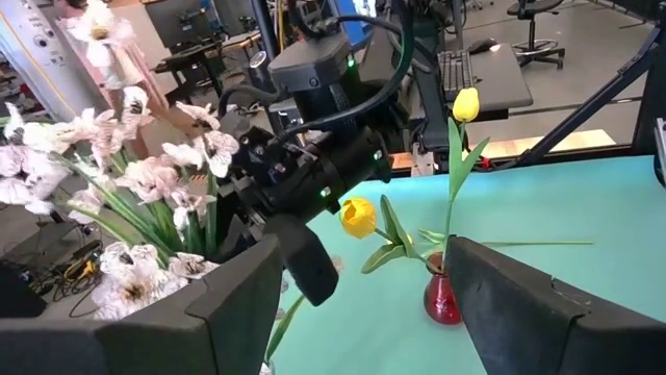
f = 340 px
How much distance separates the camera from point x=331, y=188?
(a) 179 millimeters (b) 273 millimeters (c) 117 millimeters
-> b
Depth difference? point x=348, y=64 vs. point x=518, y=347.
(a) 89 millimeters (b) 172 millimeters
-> b
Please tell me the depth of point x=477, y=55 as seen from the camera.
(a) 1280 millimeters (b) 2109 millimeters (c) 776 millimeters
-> a
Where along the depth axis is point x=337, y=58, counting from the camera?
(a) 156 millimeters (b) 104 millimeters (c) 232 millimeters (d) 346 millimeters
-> c
